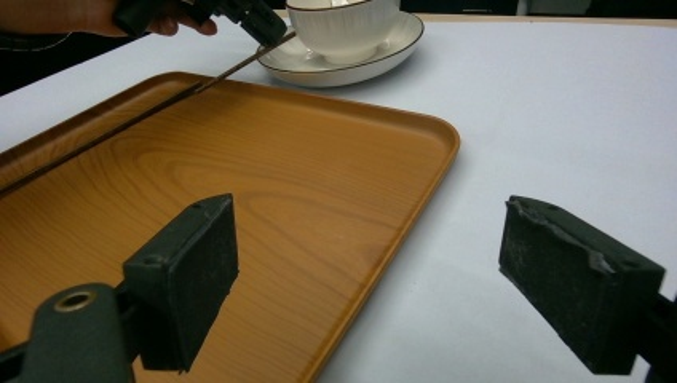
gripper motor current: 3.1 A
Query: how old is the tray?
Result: Can't tell the tray's age from a photo.
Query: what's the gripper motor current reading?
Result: The gripper motor current reads 3.1 A.
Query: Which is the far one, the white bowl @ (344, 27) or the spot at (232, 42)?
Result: the spot at (232, 42)
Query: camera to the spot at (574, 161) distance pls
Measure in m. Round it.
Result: 0.22 m
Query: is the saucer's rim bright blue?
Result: No, it's a thin dark brownish rim.
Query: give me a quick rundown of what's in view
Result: A brown wood-grain tray lies on a white surface, with a white cup on a saucer behind it. A hand holding a black object is at the top left, and a thin dark rod runs over the tray. Two black gripper fingers show in the foreground.
